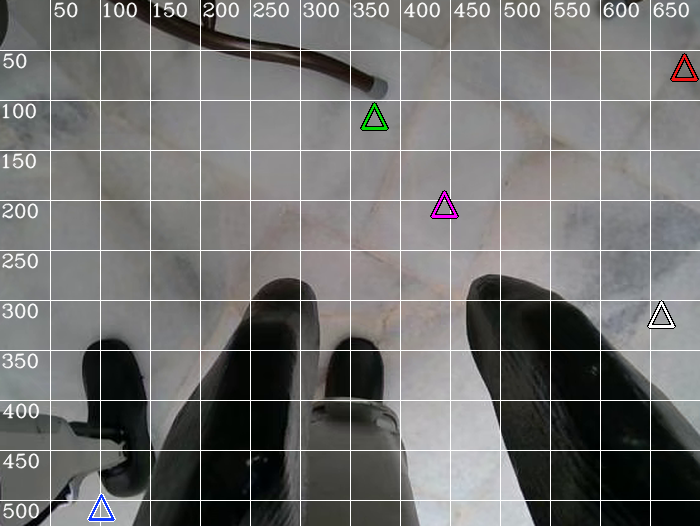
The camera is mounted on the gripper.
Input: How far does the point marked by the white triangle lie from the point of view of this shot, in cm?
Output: 65.2 cm.
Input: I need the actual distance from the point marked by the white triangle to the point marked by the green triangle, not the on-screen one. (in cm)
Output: 44.4 cm.
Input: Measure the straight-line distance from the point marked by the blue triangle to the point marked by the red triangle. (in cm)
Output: 95.0 cm.
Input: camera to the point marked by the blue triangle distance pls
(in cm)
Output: 64.2 cm.
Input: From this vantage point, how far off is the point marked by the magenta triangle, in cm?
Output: 66.6 cm.
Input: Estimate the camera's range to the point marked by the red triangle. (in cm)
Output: 68.6 cm.
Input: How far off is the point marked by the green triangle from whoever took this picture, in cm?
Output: 68.1 cm.
